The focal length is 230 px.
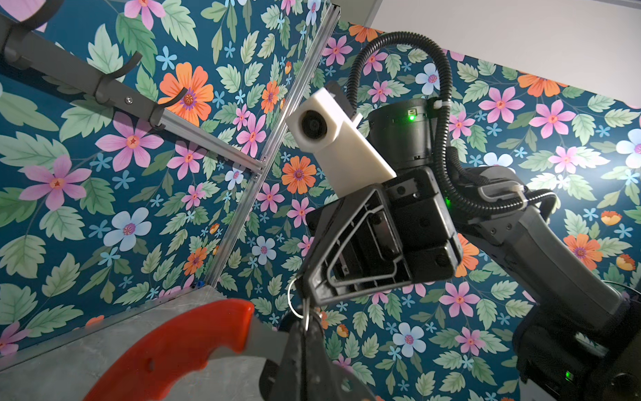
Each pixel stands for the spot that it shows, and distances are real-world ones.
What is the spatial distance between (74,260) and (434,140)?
551mm

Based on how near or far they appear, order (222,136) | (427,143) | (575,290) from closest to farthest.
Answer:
(427,143) → (575,290) → (222,136)

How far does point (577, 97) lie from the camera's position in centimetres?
63.8

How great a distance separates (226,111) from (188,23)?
0.178 m

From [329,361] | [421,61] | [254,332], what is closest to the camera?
[329,361]

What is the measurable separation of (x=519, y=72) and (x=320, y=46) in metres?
0.569

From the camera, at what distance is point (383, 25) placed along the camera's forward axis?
79.6 centimetres

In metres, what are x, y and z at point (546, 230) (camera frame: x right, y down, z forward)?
(0.219, 0.027, 0.239)

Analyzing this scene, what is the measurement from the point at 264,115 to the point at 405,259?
24.54 inches

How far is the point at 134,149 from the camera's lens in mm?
376

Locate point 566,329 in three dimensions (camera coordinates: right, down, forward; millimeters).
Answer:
(292, 144, 292)

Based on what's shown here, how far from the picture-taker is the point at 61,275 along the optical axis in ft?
1.124

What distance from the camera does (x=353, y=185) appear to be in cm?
18.8

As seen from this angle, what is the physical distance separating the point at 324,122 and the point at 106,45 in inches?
13.36

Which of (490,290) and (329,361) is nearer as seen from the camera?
(329,361)

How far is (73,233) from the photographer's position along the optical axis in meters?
0.337

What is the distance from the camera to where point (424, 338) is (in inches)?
26.19

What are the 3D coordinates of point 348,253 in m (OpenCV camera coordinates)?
(0.019, 0.035, 0.164)

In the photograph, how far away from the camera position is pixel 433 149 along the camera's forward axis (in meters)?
0.232

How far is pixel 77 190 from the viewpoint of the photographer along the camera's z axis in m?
0.322

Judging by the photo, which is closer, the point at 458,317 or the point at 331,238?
the point at 331,238

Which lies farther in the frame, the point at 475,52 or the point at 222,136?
the point at 475,52

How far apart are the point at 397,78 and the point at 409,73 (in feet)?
0.118
